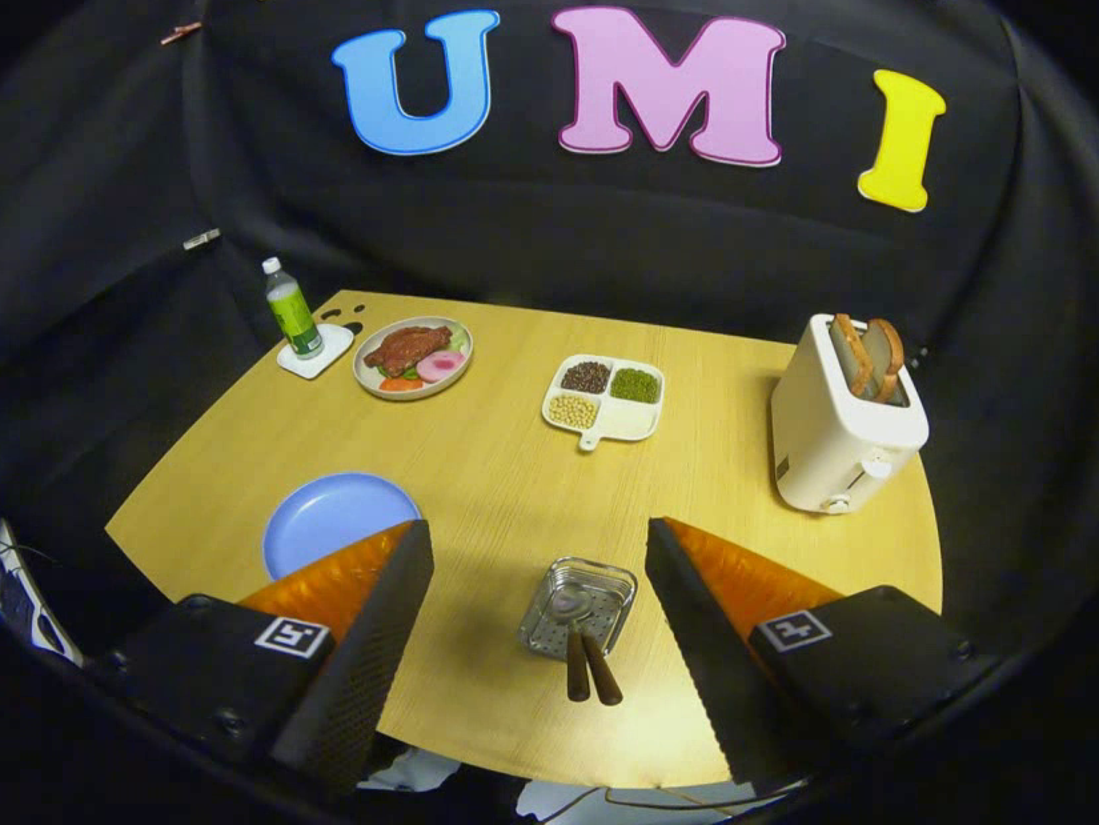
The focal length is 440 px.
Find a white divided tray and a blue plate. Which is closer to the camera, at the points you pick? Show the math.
White divided tray: at (608, 399), depth ≈ 59.4 cm
Blue plate: at (328, 516), depth ≈ 45.1 cm
Compare the depths: 45.1 < 59.4
Closer to the camera: blue plate
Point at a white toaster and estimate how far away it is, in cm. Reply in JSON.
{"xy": [843, 429], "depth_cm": 32.8}
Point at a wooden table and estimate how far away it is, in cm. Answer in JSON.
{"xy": [505, 493], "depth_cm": 48.8}
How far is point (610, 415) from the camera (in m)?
0.570
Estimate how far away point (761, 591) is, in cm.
8.7
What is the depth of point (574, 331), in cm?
77.6
